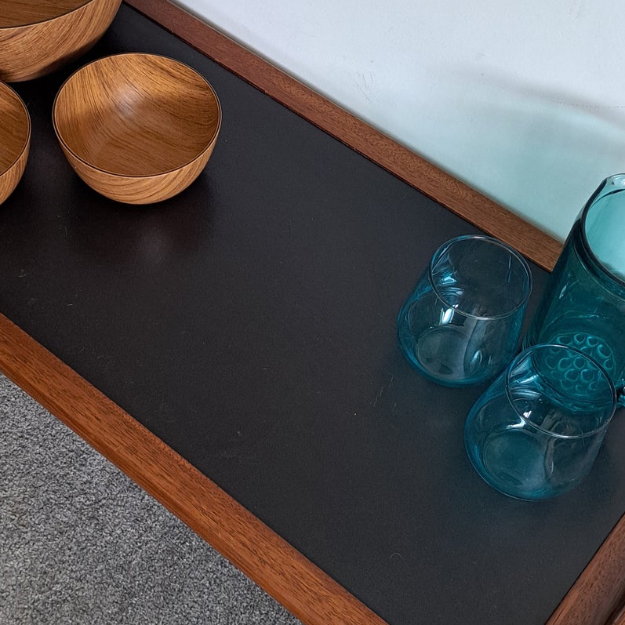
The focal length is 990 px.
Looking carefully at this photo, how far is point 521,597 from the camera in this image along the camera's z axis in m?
0.78

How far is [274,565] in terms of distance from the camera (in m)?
0.76

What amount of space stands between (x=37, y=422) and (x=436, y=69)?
2.21 feet

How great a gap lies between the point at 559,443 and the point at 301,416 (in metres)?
0.21

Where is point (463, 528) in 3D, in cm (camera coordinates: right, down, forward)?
(12, 17, 81)

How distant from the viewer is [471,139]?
3.18 feet

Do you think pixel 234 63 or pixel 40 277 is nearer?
pixel 40 277

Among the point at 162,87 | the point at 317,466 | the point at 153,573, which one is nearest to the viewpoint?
the point at 317,466

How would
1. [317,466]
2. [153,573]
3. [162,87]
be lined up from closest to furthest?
1. [317,466]
2. [162,87]
3. [153,573]

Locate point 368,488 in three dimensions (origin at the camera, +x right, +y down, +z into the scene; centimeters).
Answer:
(4, 14, 81)

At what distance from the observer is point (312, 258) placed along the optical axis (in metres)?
0.94

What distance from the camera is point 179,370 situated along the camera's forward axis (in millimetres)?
858

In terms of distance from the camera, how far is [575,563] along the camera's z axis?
0.80 m

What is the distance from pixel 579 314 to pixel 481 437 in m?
0.13

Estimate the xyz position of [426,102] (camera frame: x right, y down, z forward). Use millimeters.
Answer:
(108, -201, 971)

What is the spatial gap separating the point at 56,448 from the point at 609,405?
2.33 ft

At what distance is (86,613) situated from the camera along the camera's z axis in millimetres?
1137

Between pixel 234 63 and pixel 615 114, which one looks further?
pixel 234 63

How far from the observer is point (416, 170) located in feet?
3.27

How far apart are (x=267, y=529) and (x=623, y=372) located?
328mm

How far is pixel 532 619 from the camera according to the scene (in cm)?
77

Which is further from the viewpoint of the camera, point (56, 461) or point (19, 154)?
point (56, 461)

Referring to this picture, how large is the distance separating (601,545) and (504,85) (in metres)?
0.40
